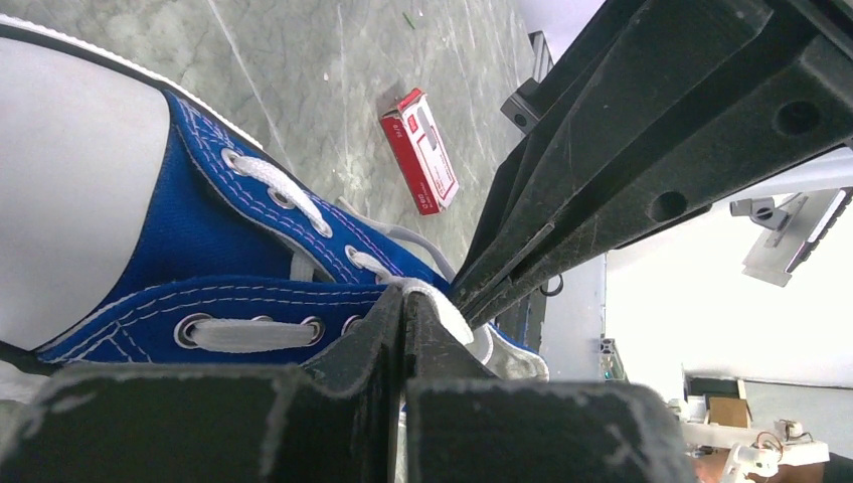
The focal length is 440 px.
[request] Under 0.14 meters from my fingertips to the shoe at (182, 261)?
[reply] yes
